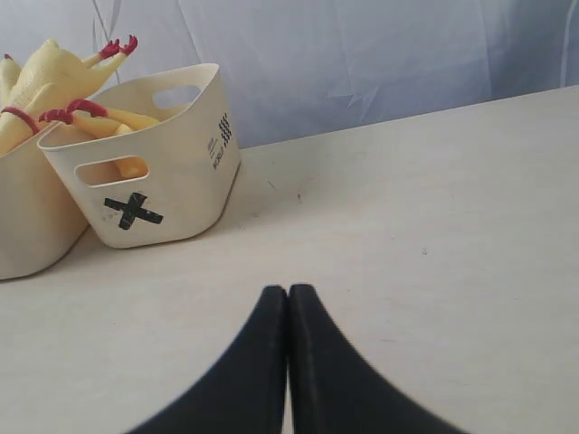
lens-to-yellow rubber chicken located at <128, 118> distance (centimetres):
54.8
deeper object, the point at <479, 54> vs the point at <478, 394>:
point at <479, 54>
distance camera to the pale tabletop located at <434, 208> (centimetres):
46.3
